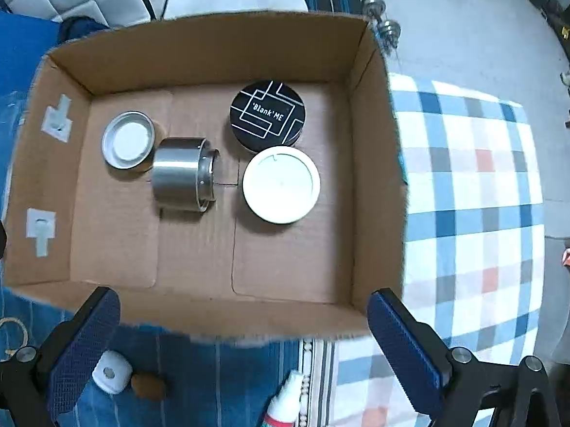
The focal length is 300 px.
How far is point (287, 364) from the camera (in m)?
0.27
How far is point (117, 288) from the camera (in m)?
0.29
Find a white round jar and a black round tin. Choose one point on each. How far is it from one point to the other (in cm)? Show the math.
White round jar: pixel (281, 184), depth ≈ 24.9 cm
Black round tin: pixel (267, 114), depth ≈ 27.3 cm
Offset across the image ≈ 6.8 cm
Depth offset = 27.3 - 24.9 = 2.4 cm
Straight-line distance = √(offset across the image² + depth offset²) = √(6.8² + 2.4²) = 7.2 cm
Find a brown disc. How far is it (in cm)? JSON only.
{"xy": [146, 387], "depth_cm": 26.5}
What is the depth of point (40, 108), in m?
0.25
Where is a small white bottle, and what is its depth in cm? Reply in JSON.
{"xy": [276, 426], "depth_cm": 24.0}
